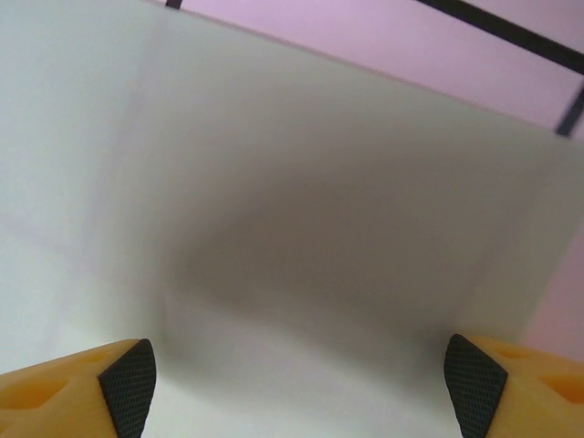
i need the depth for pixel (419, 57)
Depth: 8.6 cm.
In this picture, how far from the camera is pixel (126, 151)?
I'd estimate 9.9 cm.
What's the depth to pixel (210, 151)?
Somewhere near 9.6 cm.
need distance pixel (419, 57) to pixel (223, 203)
Straight line: 6.1 cm.
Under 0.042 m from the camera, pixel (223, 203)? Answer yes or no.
no
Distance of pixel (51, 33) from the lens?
9.7 cm from the camera.
